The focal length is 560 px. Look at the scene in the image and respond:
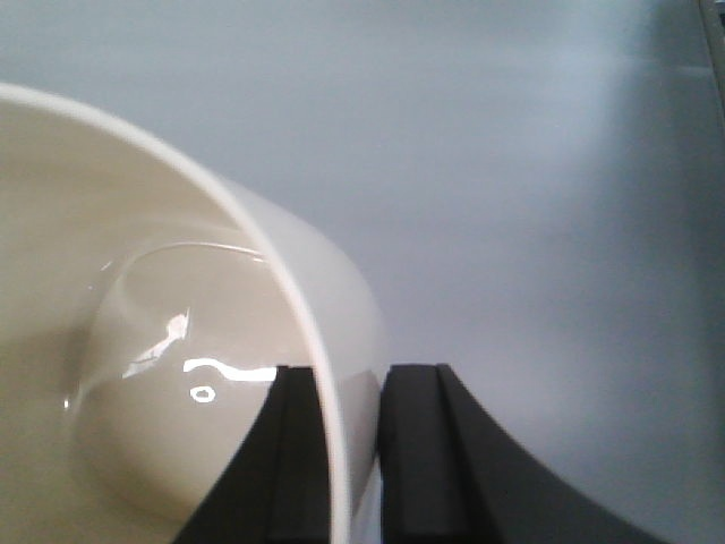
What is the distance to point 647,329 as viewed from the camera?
1143mm

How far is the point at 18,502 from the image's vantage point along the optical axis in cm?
13.9

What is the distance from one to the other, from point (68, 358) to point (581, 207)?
132.4 cm

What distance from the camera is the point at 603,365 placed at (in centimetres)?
111.0

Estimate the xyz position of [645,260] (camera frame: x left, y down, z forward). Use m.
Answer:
(-0.619, 0.014, 1.234)

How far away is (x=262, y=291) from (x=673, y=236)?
4.322 feet

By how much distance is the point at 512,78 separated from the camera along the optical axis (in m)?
1.614

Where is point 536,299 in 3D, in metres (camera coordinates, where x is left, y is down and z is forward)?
(-0.373, 0.099, 1.202)

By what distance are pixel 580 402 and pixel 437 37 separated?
1.002m

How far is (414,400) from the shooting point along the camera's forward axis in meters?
0.099

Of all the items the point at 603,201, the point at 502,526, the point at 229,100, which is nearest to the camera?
the point at 502,526

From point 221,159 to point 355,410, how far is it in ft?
4.458

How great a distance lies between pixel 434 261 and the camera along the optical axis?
128.2cm

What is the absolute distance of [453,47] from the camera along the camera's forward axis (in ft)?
5.612

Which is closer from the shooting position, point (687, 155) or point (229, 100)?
point (229, 100)

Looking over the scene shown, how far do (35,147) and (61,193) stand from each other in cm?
1.7

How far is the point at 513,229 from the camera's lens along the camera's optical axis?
1.312 metres

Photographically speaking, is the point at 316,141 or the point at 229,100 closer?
the point at 229,100

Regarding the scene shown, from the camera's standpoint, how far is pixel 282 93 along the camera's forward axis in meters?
1.008

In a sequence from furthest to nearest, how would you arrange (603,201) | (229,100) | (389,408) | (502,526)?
(603,201) → (229,100) → (389,408) → (502,526)

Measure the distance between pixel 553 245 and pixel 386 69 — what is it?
0.680 meters

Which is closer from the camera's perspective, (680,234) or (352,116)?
(680,234)

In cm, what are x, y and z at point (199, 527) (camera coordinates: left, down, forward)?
(2.0, 3.3, 6.8)
